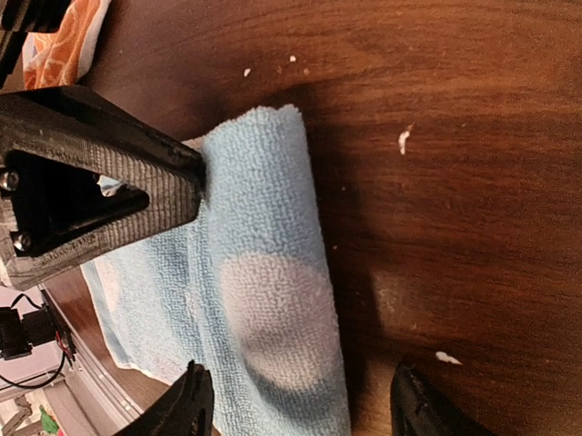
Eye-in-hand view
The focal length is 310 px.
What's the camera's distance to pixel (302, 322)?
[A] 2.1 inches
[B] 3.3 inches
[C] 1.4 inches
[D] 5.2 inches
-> [B] 3.3 inches
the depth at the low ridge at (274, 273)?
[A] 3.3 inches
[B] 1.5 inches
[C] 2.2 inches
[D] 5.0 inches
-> [A] 3.3 inches
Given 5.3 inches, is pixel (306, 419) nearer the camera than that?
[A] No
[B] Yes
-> [B] Yes
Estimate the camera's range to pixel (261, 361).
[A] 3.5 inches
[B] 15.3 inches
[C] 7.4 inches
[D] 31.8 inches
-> [A] 3.5 inches
